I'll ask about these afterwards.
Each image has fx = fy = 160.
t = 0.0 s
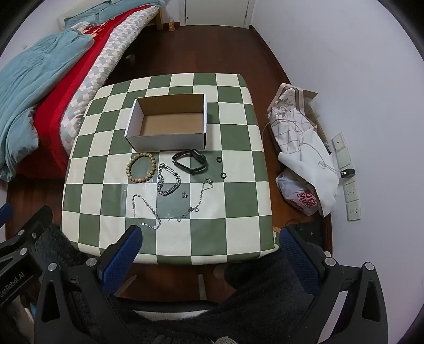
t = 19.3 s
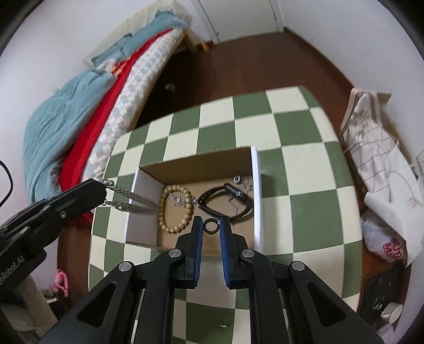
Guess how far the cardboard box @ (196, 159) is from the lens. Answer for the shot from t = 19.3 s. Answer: 8.5 inches
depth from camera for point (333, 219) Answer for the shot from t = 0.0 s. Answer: 27.6 inches
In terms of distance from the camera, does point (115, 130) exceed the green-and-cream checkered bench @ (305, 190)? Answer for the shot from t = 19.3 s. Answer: yes
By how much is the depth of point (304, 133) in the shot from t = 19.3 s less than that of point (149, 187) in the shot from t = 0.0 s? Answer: 4.8 inches
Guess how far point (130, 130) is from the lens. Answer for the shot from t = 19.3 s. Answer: 23.1 inches
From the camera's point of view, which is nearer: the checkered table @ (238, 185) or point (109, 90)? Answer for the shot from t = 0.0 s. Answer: the checkered table @ (238, 185)
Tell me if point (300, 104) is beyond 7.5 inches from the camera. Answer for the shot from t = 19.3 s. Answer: yes
